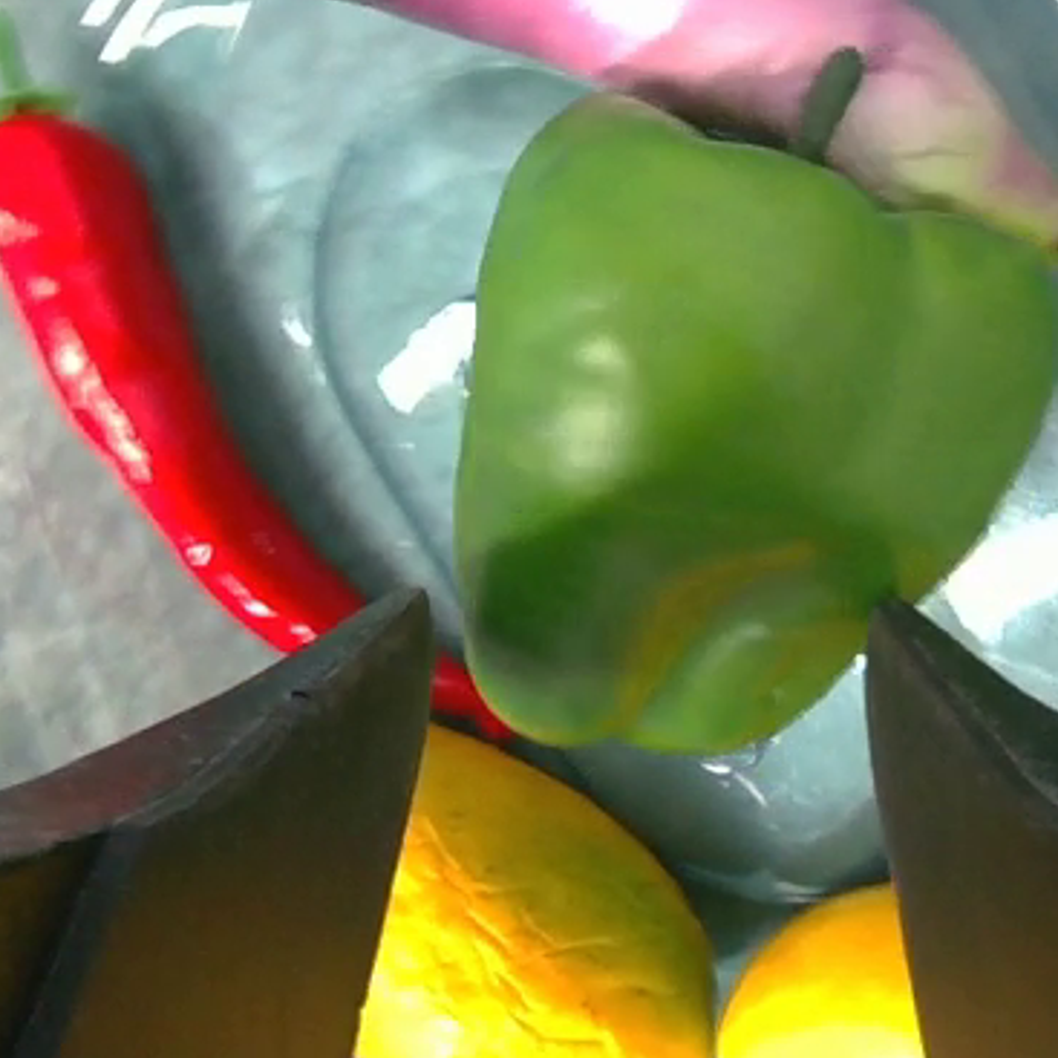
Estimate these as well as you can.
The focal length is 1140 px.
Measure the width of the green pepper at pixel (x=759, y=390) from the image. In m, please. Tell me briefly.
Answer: The estimated width of the green pepper at pixel (x=759, y=390) is 0.070 metres.
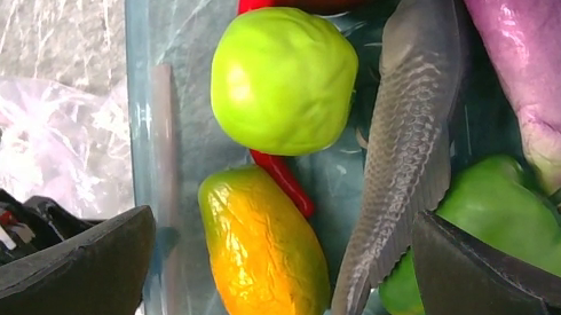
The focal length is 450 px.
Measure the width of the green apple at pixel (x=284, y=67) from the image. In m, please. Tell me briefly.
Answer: The estimated width of the green apple at pixel (x=284, y=67) is 0.069 metres.
